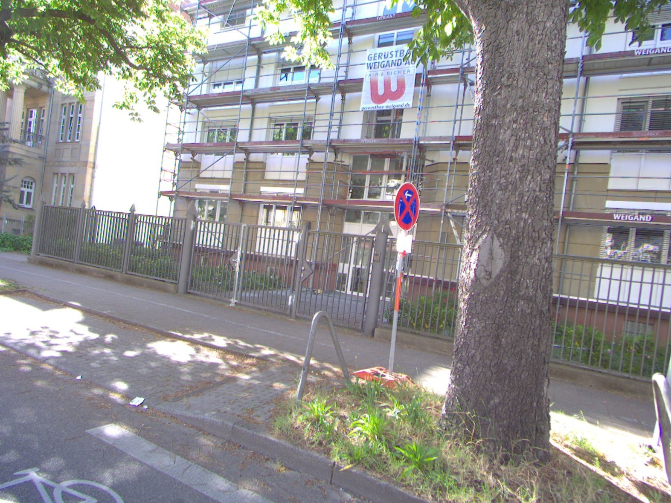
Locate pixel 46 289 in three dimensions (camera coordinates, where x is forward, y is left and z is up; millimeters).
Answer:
(9336, 6578, -831)

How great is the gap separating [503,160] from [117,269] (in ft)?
48.6

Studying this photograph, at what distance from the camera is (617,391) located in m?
6.49

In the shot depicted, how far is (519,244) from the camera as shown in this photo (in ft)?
10.6

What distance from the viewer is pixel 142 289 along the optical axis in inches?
446

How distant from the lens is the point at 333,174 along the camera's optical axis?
1540 cm

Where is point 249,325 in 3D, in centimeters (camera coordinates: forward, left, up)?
(807, 168, -139)

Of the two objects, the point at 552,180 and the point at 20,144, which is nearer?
the point at 552,180

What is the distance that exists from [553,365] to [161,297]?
929cm

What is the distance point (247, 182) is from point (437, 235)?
8.34 m

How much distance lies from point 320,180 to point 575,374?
11.3 metres

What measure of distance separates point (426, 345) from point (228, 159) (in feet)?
45.0

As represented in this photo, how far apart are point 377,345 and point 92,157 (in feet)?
73.2

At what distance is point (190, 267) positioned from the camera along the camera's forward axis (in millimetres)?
10986

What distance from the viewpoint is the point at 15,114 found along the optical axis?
2390 centimetres

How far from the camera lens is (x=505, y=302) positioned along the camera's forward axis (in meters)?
3.23

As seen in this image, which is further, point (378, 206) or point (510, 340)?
point (378, 206)

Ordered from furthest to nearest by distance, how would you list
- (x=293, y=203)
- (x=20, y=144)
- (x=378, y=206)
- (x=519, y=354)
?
(x=20, y=144)
(x=293, y=203)
(x=378, y=206)
(x=519, y=354)

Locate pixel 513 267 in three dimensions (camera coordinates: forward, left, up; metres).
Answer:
(3.22, -1.34, -0.12)

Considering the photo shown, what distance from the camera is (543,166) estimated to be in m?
3.23

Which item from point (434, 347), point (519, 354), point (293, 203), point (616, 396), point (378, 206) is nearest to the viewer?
point (519, 354)

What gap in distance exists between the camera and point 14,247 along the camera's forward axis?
19.1 m

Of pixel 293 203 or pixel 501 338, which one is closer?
pixel 501 338
